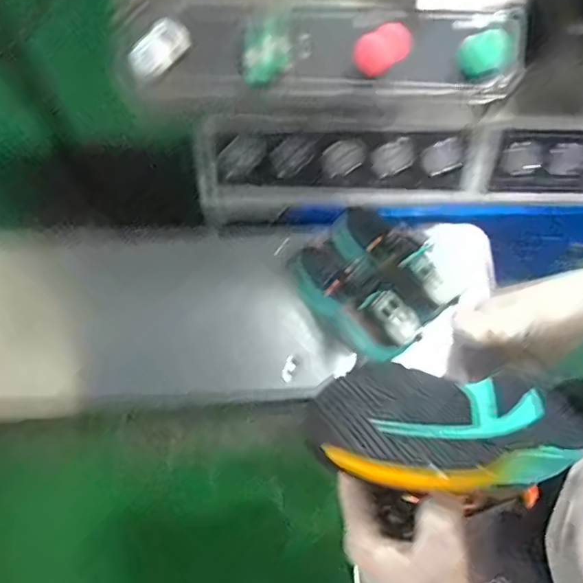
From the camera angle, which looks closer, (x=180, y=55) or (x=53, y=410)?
(x=180, y=55)

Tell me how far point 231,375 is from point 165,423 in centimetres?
14.3

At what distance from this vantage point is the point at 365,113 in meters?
0.809

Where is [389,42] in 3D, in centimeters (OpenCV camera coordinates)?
(10.0, -25.4, 56.6)

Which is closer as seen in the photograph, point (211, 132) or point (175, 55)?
point (175, 55)

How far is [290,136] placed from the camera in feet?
2.718

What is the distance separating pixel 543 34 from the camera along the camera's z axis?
802mm

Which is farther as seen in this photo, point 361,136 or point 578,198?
point 578,198

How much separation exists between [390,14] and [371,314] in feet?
1.086

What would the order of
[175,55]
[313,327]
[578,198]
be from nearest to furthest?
[175,55] → [313,327] → [578,198]

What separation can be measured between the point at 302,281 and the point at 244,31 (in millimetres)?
318

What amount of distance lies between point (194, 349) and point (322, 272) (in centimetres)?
23.7

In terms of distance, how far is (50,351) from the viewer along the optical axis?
77.4 cm

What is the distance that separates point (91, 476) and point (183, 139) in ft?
1.635

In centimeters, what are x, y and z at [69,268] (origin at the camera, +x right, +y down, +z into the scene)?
(-32.4, -3.3, 80.0)

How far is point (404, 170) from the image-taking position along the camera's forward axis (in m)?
0.865

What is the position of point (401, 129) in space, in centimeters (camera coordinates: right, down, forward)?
(16.5, -24.3, 82.6)

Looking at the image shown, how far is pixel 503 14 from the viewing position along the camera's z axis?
0.589 m

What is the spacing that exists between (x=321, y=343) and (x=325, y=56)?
1.193 feet

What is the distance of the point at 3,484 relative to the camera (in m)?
0.707

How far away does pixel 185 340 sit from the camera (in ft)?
2.785

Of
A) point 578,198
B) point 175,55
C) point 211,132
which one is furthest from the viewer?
point 578,198

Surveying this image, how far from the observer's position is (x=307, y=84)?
1.911 feet
